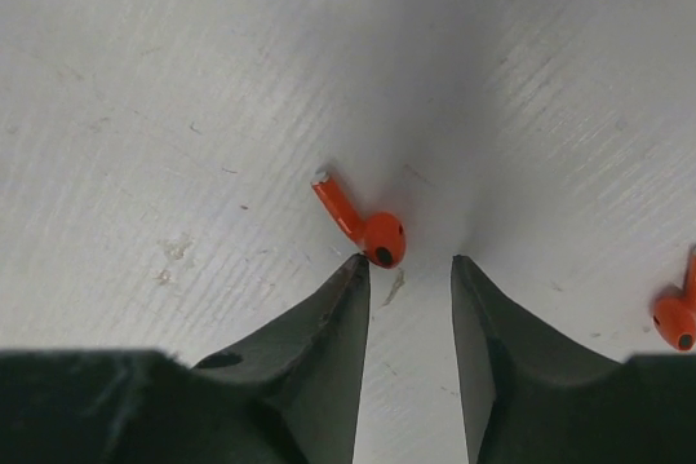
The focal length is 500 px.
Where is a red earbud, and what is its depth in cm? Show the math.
Location: (377, 235)
Edge pixels: (318, 173), (402, 257)
Size in the image = √((402 − 318)² + (257 − 173)²) = 119 px
Physical size ≈ 3.4 cm
Depth = focal length × physical size ÷ size in the image = 500 × 3.4 ÷ 119 = 14.3 cm
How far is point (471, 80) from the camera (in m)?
0.125
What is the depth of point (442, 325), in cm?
16.8
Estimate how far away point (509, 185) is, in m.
0.140
